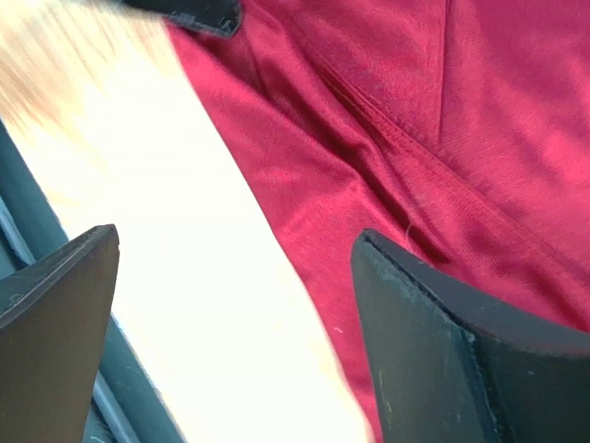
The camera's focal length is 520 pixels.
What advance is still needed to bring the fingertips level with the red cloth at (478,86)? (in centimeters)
10.2

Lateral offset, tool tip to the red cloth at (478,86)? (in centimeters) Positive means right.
11.2

